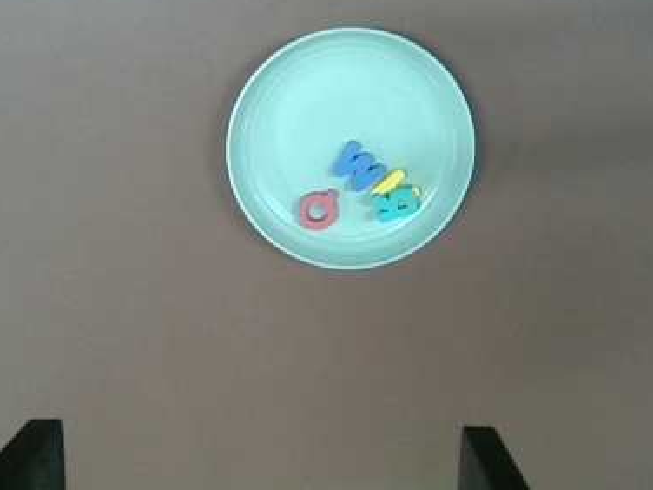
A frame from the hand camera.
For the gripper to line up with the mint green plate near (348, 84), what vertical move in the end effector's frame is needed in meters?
0.126 m up
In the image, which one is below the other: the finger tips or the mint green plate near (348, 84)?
the finger tips
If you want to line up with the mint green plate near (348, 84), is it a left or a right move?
right
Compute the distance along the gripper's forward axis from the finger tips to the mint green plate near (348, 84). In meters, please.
approximately 0.394 m
